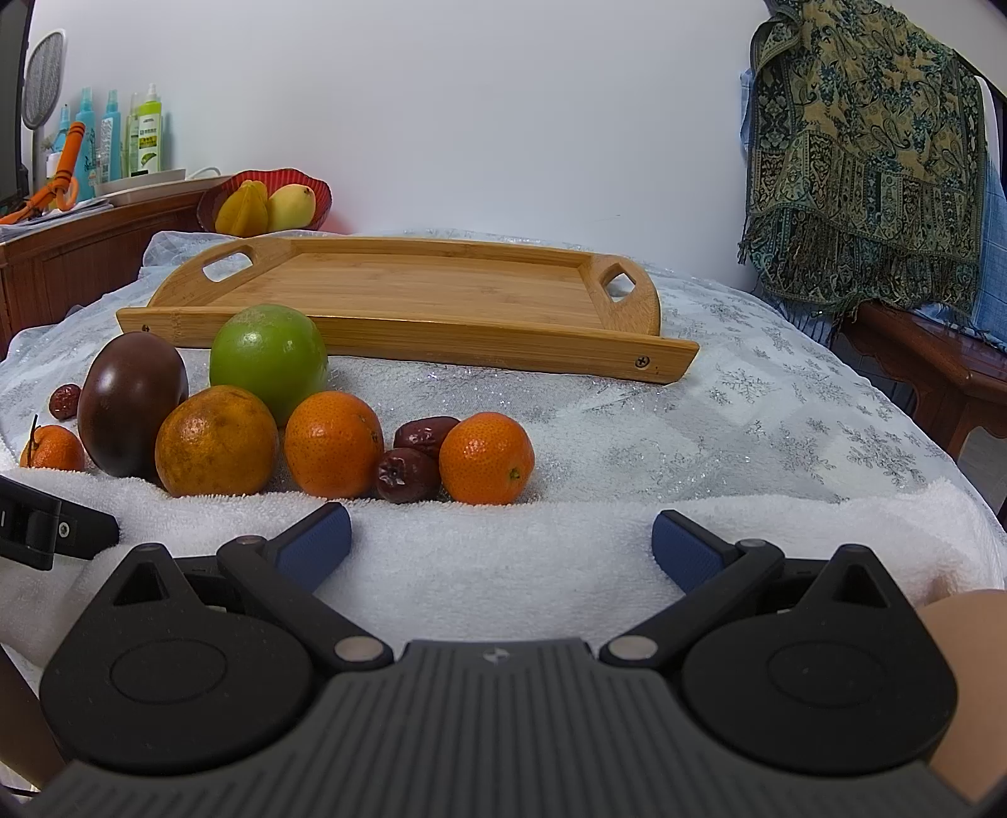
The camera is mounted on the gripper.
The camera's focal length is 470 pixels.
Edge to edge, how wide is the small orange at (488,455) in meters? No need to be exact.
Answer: 0.03 m.
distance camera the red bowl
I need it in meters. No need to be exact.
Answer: 0.59 m.
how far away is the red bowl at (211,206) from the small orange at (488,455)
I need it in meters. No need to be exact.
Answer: 0.70 m.
